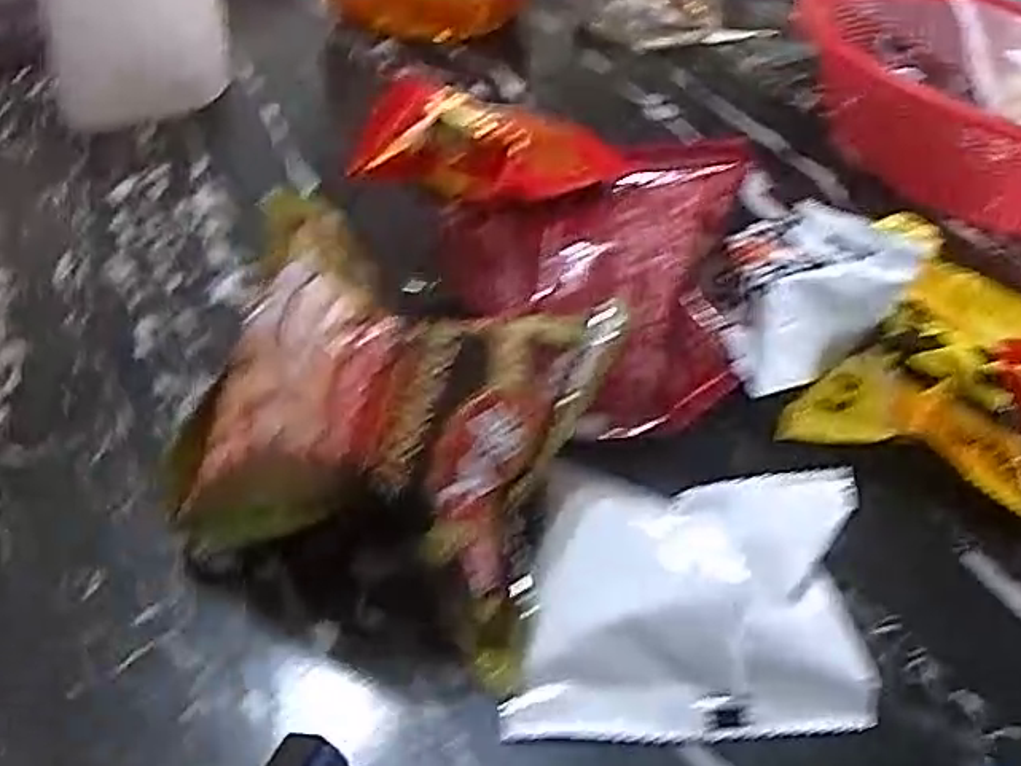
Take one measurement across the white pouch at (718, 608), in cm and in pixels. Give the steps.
Physical size ≈ 7.1 cm
Opposite edges: (532, 615), (844, 604)
Apparent size = √((844 - 532)² + (615 - 604)²) = 312 px
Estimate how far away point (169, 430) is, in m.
0.235
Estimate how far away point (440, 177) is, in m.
0.258
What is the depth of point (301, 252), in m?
0.193
